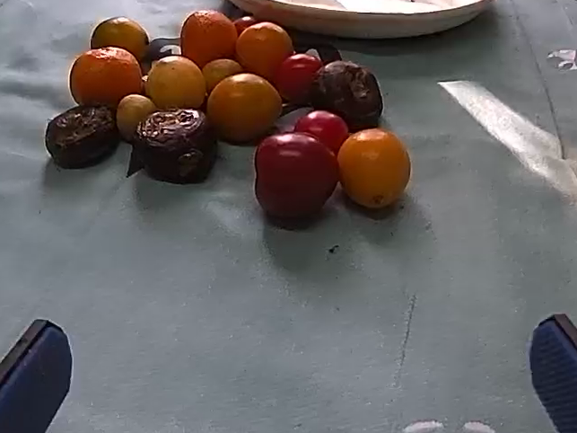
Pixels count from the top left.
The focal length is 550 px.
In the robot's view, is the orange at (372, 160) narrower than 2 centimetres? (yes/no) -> No
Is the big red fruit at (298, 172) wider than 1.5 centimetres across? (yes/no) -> Yes
